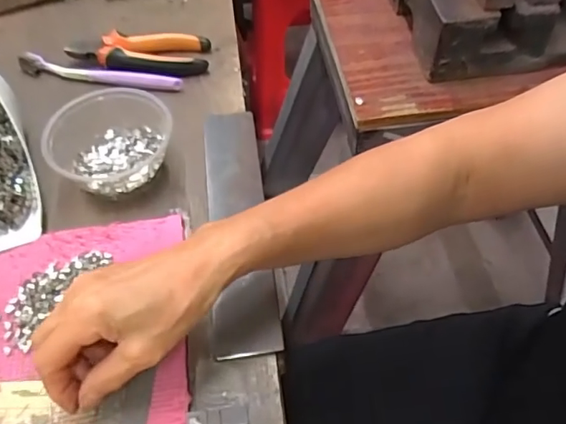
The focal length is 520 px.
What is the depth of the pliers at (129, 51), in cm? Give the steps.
Edge pixels: (64, 49), (208, 61)
True span parallel to the image plane ≈ 15.6 cm
Span in the image = √((208 − 64)² + (61 − 49)²) = 144 px
Distance from the camera = focal length × true span / span in the image = 520 × 15.6 / 144 = 56.3 cm
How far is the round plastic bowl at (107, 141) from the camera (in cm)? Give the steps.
Edge pixels: (40, 141), (169, 141)
True span parallel to the image plane ≈ 11.5 cm
Span in the image = 169 − 40 = 129 px
Distance from the camera = focal length × true span / span in the image = 520 × 11.5 / 129 = 46.4 cm
